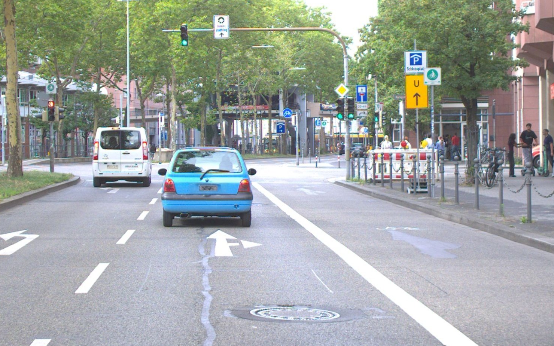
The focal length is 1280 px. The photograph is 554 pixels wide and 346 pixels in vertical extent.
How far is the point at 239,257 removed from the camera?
52.6 feet

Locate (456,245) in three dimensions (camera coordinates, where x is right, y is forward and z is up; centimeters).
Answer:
(256, 1831, -102)

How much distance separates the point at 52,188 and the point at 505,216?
14.9 m

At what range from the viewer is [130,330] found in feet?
32.8

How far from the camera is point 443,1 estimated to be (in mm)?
39164

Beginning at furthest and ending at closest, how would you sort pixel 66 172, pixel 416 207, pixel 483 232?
pixel 66 172, pixel 416 207, pixel 483 232

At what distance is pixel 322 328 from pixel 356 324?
1.45 ft

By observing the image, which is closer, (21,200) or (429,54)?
(21,200)

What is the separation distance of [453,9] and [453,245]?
19947mm

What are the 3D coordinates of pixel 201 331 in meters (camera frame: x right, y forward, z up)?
(-0.60, 10.10, -1.24)

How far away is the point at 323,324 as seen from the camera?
1043 centimetres

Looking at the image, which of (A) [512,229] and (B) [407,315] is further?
(A) [512,229]

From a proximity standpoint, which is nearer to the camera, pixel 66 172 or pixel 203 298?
pixel 203 298

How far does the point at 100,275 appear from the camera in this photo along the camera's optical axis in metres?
13.8

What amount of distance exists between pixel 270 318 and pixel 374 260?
5102 millimetres

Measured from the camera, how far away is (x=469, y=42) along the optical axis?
37.0m

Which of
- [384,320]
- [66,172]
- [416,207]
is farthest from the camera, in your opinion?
[66,172]

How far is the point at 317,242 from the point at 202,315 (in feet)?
25.1

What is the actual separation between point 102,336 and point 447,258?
7.52 metres

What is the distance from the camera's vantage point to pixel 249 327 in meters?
10.2

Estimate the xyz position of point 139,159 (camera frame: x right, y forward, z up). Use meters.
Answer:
(-4.42, 40.94, 0.42)

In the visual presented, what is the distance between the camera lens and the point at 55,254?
16.2 metres

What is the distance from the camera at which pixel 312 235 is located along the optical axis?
19.6m
